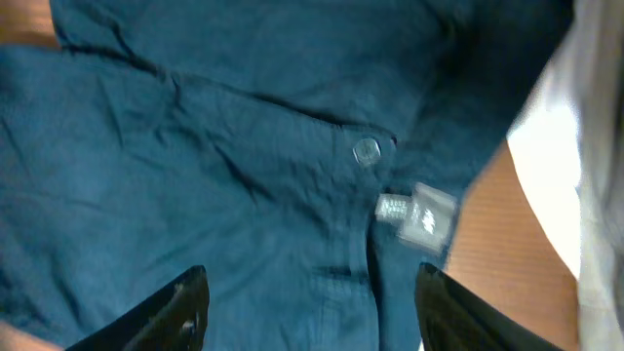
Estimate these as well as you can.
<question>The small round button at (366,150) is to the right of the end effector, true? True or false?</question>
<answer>True</answer>
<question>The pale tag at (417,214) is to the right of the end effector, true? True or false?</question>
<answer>True</answer>
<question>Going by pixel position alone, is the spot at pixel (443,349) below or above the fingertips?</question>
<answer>Below</answer>
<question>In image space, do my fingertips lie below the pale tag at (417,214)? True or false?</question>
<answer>True</answer>
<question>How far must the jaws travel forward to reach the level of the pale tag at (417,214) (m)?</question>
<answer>~0.115 m</answer>
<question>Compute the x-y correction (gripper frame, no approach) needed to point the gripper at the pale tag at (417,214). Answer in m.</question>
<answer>0.074 m to the right / 0.045 m down</answer>
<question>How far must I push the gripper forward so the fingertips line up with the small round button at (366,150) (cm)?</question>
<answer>~14.5 cm</answer>
